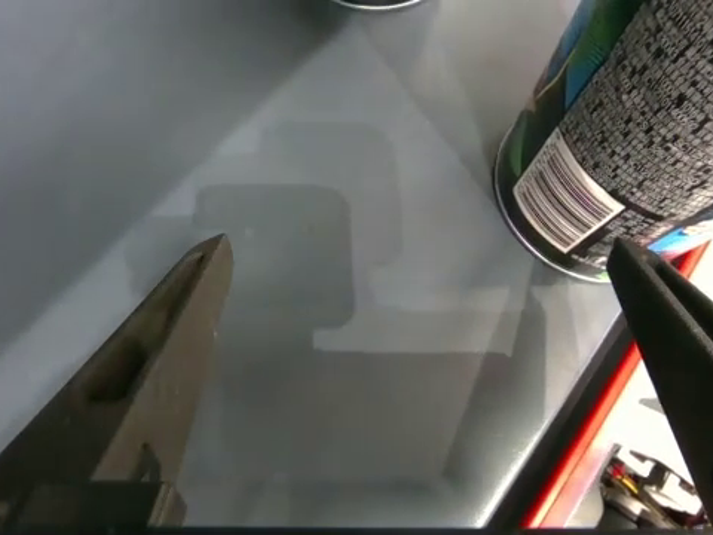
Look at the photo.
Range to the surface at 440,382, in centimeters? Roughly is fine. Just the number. 14
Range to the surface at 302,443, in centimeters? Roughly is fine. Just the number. 14
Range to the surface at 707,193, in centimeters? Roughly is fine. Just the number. 10
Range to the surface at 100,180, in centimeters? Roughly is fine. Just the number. 16
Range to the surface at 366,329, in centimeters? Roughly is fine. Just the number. 15
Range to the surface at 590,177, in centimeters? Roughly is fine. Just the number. 11
